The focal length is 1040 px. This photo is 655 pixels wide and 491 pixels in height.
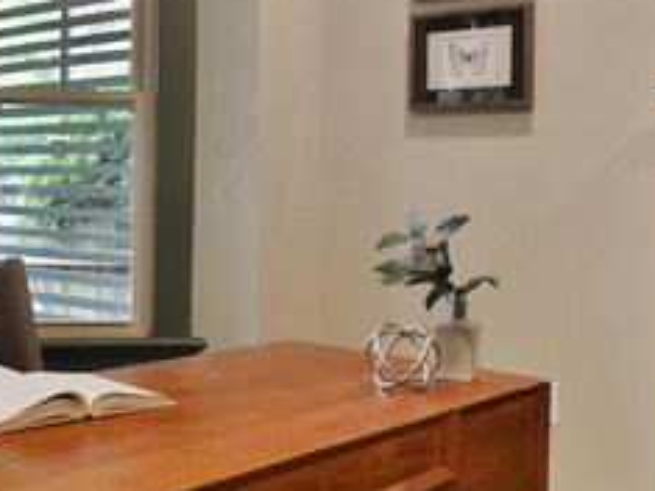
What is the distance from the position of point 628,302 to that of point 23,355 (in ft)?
5.86

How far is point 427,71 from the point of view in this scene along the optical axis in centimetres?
346

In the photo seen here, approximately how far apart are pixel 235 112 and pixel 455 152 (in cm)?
74

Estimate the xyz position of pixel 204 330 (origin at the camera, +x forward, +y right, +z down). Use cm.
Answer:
(367, -44, 30)

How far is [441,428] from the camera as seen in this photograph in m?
1.81

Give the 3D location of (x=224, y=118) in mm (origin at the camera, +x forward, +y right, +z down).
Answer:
(3561, -360, -438)

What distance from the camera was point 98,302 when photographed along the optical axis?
3.63 metres

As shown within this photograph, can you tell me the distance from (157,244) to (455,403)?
198 centimetres

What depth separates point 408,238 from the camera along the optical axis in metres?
2.12

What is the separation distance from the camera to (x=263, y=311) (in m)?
3.53

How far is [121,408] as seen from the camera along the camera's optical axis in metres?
1.65

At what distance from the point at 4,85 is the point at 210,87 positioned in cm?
71

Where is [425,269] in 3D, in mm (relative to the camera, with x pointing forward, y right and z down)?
(2060, 182, 43)

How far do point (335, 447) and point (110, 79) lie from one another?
92.4 inches

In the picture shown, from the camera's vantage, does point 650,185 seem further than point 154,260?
No

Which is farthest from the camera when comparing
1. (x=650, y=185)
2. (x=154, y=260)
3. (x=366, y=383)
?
(x=154, y=260)

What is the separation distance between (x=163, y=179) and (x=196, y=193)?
0.13m

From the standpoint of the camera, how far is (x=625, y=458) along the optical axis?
3.18 metres

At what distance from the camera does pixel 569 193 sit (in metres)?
3.23

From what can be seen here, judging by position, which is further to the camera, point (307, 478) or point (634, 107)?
point (634, 107)

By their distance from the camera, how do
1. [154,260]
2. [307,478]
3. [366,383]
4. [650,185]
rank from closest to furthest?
[307,478] < [366,383] < [650,185] < [154,260]

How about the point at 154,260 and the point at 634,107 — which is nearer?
the point at 634,107

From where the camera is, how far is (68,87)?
139 inches
